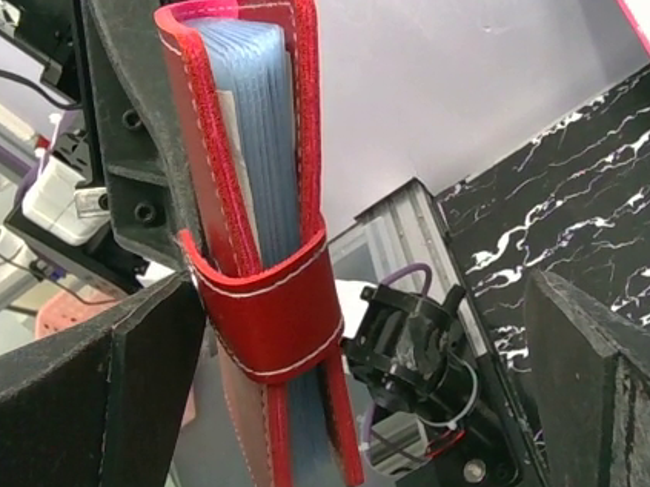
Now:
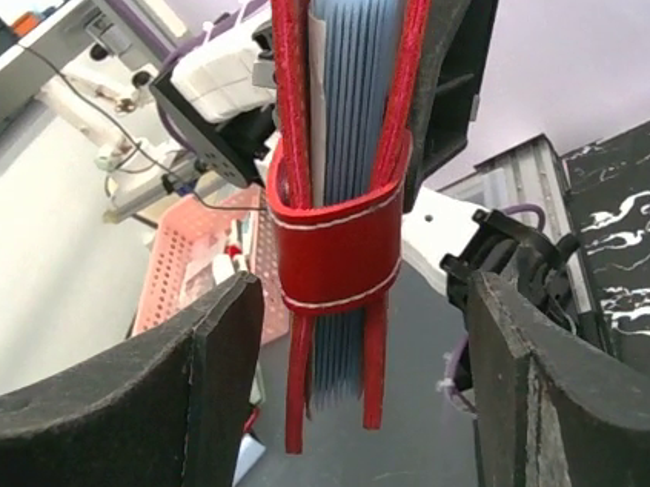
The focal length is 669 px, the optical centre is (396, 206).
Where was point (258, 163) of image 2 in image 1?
[137, 273]
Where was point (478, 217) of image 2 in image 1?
[366, 295]
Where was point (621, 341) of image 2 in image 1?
[519, 380]
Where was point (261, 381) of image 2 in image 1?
[178, 478]
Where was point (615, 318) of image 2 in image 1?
[510, 357]
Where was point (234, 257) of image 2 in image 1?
hidden
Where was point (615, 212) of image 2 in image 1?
[494, 251]
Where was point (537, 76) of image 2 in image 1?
[400, 126]
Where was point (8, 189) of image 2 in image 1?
out of view
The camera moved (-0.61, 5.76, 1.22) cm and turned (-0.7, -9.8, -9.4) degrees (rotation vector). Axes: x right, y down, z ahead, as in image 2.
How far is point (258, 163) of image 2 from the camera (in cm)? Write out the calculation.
In image 1: (137, 273)
Lens distortion: small
Without the rotation = (137, 273) rotated by (0.7, 9.8, 9.4) degrees = (255, 230)
Disparity in y = 230 - 163 = 67 px
Pixels from centre = 230 - 206 = 24 px
Depth = (focal length × move down - pixels from centre × move ahead) / disparity = (669 × 5.76 - 24 × 1.22) / 67 = (3853.44 - 29.28) / 67 = 3824.16 / 67 = 57.1 cm
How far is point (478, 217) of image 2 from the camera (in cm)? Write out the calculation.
In image 1: (366, 295)
Lens distortion: small
Without the rotation = (366, 295) rotated by (0.7, 9.8, 9.4) degrees = (467, 290)
Disparity in y = 290 - 217 = 73 px
Pixels from centre = 290 - 206 = 84 px
Depth = (focal length × move down - pixels from centre × move ahead) / disparity = (669 × 5.76 - 84 × 1.22) / 73 = (3853.44 - 102.48) / 73 = 3750.96 / 73 = 51.4 cm
